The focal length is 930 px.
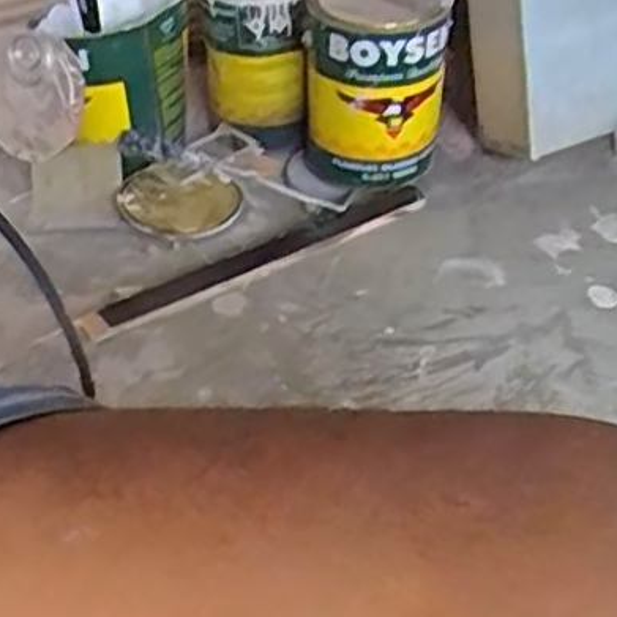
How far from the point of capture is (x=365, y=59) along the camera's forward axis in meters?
1.07

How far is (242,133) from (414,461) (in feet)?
3.43

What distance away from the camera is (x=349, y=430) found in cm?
29.3

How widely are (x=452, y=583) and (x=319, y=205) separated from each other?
935mm

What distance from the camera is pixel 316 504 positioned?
267 mm

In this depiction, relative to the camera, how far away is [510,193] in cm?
128.6

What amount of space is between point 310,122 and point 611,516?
102.8 cm

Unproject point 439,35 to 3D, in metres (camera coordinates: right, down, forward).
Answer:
(0.149, -0.313, 1.097)

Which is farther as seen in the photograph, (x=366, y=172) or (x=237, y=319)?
(x=366, y=172)

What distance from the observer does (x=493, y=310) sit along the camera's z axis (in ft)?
3.34

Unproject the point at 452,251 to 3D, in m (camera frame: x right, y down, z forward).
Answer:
(0.172, -0.068, 1.134)

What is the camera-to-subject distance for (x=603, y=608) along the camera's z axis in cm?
23.2

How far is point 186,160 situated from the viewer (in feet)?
3.83

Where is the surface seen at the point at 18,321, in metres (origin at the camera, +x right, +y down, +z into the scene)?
(-0.339, 0.014, 1.067)

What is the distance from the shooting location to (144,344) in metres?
0.99

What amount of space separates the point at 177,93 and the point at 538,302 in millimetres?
541

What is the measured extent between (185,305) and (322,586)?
0.79 metres

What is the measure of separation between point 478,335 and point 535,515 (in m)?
0.76

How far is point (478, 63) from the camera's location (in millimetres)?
1218

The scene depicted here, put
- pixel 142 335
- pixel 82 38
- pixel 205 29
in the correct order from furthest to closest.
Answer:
1. pixel 205 29
2. pixel 82 38
3. pixel 142 335

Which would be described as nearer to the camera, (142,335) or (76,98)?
(142,335)

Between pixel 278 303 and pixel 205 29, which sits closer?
pixel 278 303

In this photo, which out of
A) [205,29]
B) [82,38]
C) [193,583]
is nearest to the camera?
[193,583]
